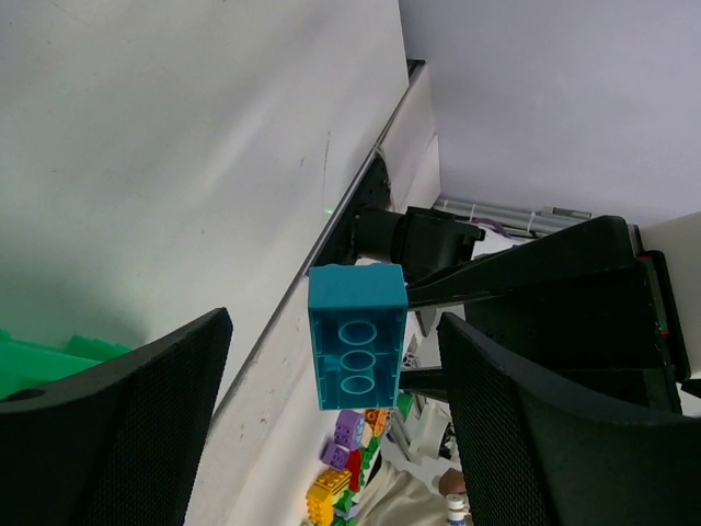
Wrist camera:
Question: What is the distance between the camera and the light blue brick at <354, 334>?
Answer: 15.0 cm

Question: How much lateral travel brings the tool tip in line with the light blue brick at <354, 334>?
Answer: right 0.8 cm

